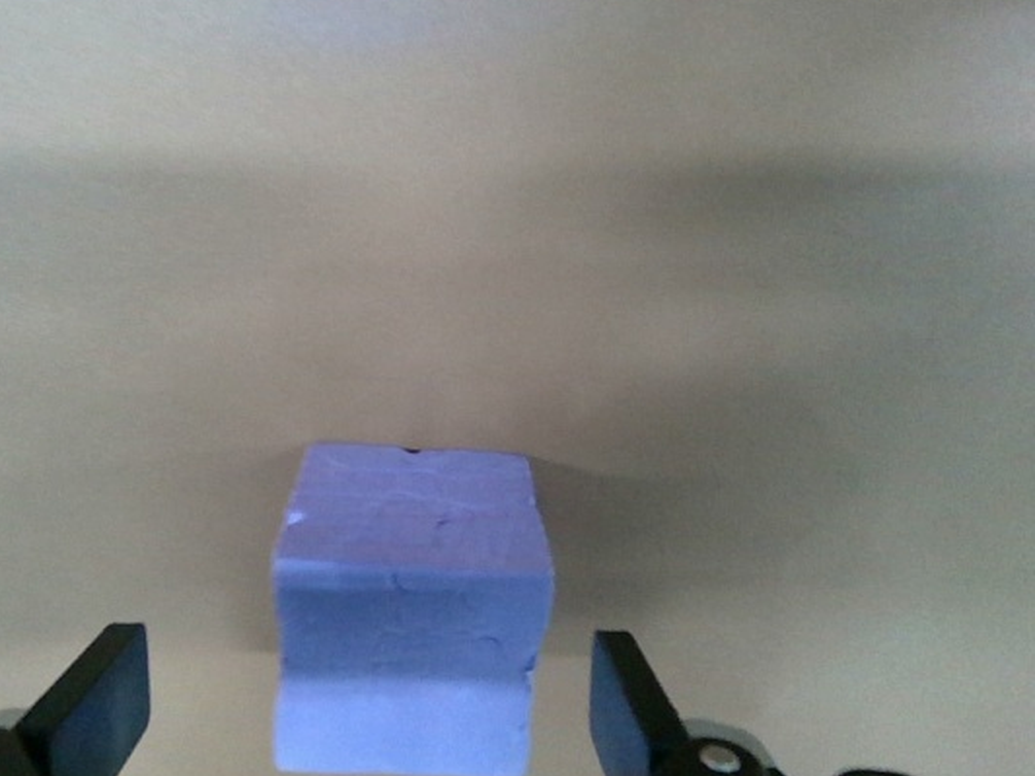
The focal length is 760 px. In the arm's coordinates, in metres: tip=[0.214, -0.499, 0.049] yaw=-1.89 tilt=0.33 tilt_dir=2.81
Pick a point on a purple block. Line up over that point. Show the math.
Purple block: at (413, 572)
Going straight down, the gripper lands at: (371, 668)
Error right in the image ≈ 0.010 m
Error up in the image ≈ 0.025 m
Image right, in the arm's axes = (cos(yaw), sin(yaw)) = (cos(-1.89), sin(-1.89)) = (-0.314, -0.949)
Image up, in the arm's axes = (-sin(yaw), cos(yaw)) = (0.949, -0.314)
Move = error right × image right + error up × image up = 0.010 × (-0.314, -0.949) + 0.025 × (0.949, -0.314) = (0.021, -0.017) m
Target = tip + move = (0.214, -0.499) + (0.021, -0.017) = (0.235, -0.516) m
Distance to move = √(0.021² + (-0.017)²) = 0.027 m
Lined up before moving (within 0.02 m)? 0.027 ≥ 0.02, so no
